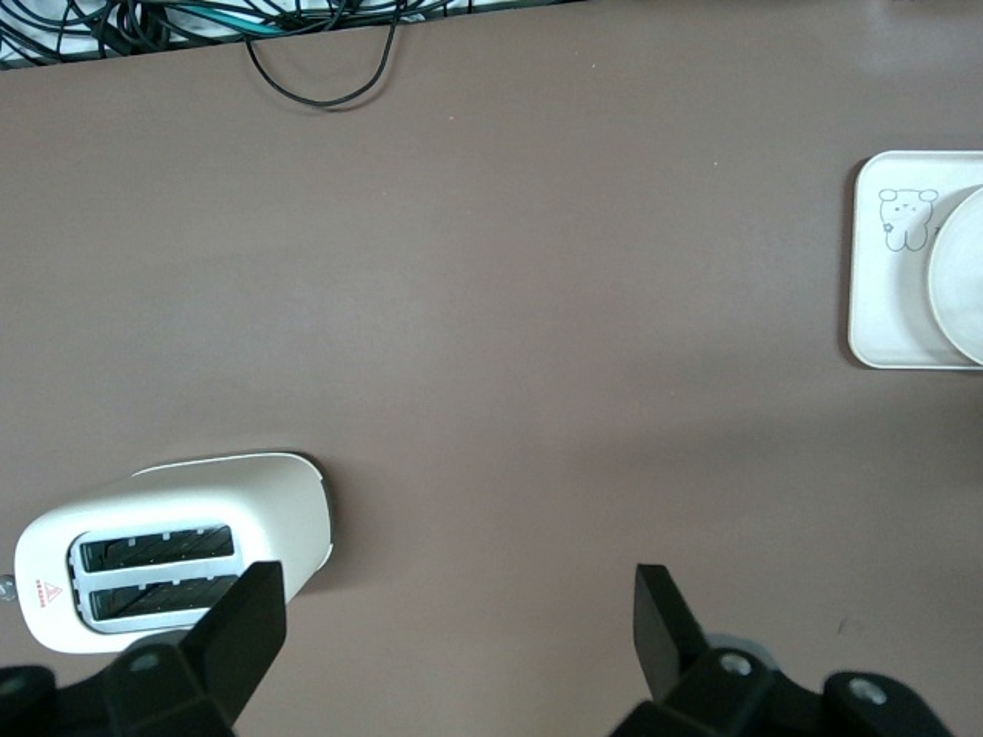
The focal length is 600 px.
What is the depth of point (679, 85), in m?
0.607
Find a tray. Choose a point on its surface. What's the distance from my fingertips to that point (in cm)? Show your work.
Where the fingertips would meet: pixel (458, 600), depth ≈ 16.4 cm
Tray: pixel (891, 307), depth ≈ 61.6 cm
Ahead = object depth - fingertip depth = 61.6 - 16.4 = 45.2 cm
Right of the fingertips ≈ 42.3 cm
Down from the fingertips ≈ -13.2 cm
Distance = sqrt(ahead^2 + right^2 + down^2) = sqrt(45.2^2 + 42.3^2 + (-13.2)^2) = 63.3 cm
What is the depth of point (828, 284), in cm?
61.7
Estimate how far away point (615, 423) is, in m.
0.629
